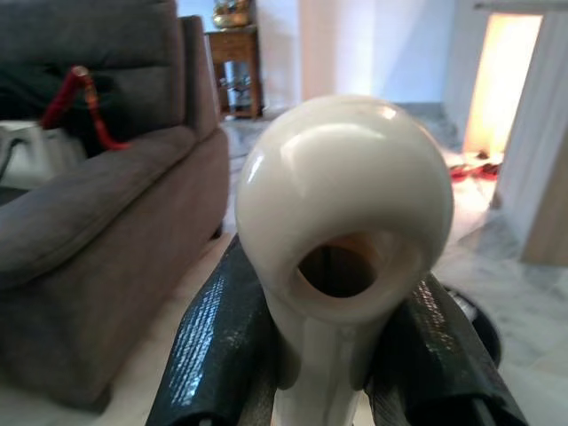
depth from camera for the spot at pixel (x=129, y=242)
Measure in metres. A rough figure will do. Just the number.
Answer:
0.83
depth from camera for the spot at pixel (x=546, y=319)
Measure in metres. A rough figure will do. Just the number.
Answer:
1.00
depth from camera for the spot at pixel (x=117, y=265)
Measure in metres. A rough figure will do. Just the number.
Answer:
0.81
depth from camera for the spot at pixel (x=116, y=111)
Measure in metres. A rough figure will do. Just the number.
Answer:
0.92
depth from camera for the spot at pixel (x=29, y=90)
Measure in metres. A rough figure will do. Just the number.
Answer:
0.87
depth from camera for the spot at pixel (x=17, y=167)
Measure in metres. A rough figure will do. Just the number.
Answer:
0.91
